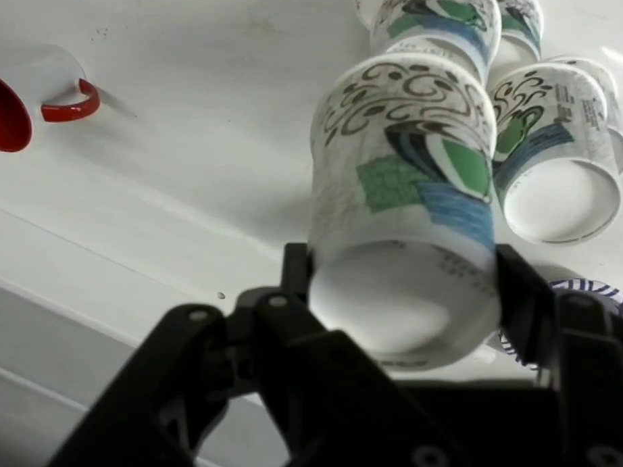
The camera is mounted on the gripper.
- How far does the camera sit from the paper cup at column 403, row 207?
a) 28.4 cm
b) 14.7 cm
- b
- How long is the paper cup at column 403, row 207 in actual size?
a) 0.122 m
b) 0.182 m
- a
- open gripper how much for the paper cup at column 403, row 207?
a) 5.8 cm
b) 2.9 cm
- a
